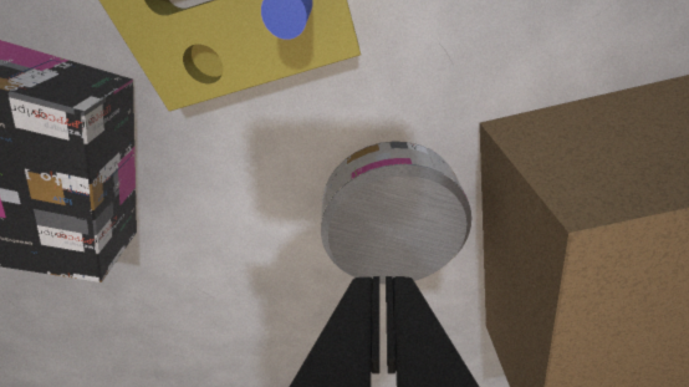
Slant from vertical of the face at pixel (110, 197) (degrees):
0
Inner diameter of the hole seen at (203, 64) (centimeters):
1.6
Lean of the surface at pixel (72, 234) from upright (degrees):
90
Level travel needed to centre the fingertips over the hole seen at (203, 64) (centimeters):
7.5
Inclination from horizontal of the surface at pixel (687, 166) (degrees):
90
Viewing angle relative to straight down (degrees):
33
